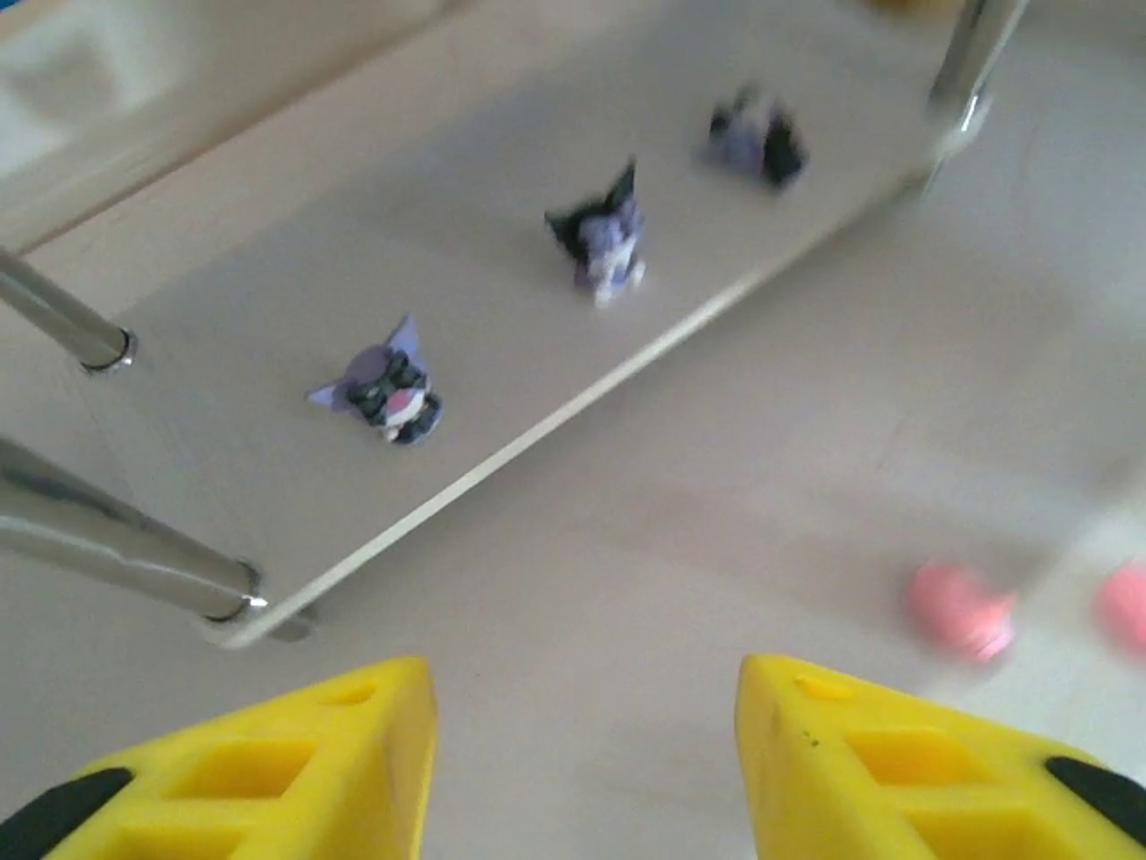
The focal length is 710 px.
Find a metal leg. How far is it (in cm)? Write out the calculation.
Position in the image: (101, 344)
Edges: (47, 334), (73, 296)
Size in the image = sqrt((73 - 47)**2 + (334 - 296)**2) = 46 px
Physical size ~ 2.2 cm
Depth = focal length * physical size / size in the image = 710 * 2.2 / 46 = 34.0 cm
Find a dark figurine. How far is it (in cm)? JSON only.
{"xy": [598, 233], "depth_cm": 31.7}
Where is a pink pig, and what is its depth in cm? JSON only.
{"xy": [953, 601], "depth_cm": 32.2}
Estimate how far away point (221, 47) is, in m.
0.494
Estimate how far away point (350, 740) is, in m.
0.068
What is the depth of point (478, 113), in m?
0.426
